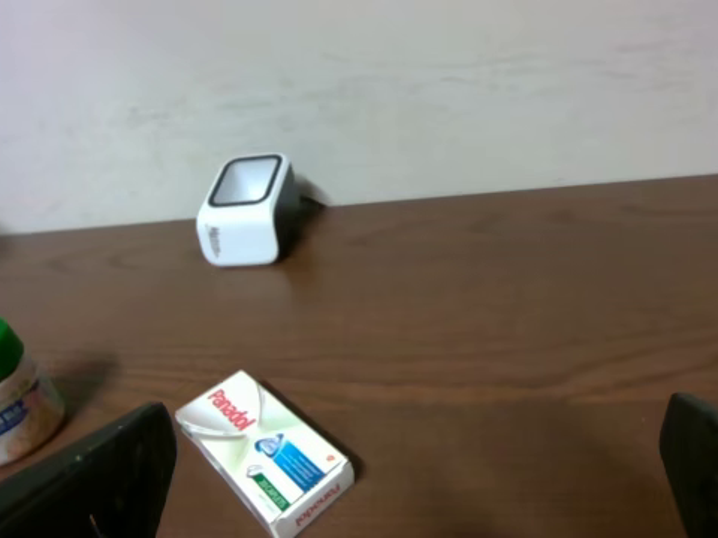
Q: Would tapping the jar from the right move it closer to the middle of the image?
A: No.
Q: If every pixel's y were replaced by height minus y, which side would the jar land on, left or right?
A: Left.
